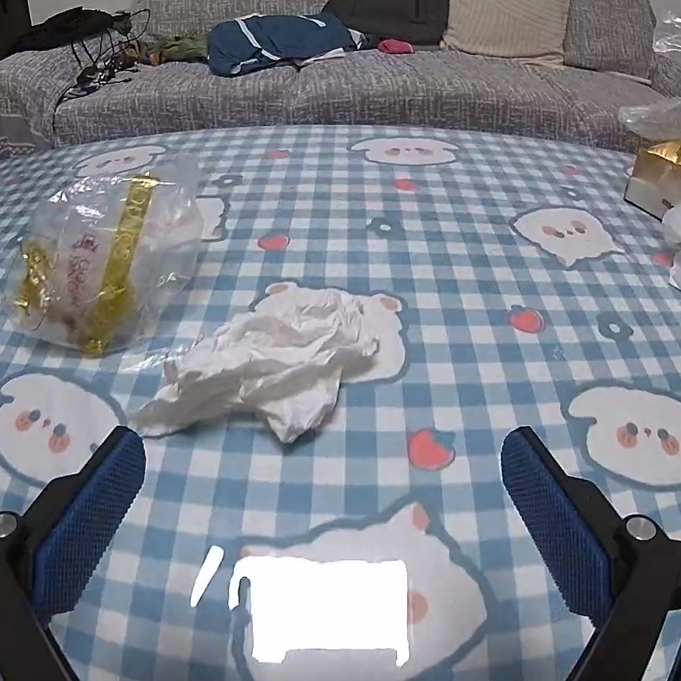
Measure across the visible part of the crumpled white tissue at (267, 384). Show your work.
Real span ≈ 6.6 cm
Edge pixels: (225, 325), (302, 433)
Apparent span = √((302 − 225)² + (433 − 325)²) = 133 px
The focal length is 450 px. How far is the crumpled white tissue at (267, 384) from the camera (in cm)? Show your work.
Distance = focal length × real span ÷ apparent span = 450 × 6.6 ÷ 133 = 22.3 cm
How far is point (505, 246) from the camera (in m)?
0.323
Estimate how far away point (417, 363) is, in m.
0.243
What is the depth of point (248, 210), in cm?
36.3
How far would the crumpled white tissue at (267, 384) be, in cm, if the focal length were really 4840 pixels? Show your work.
Distance = focal length × real span ÷ apparent span = 4840 × 6.6 ÷ 133 = 240.2 cm
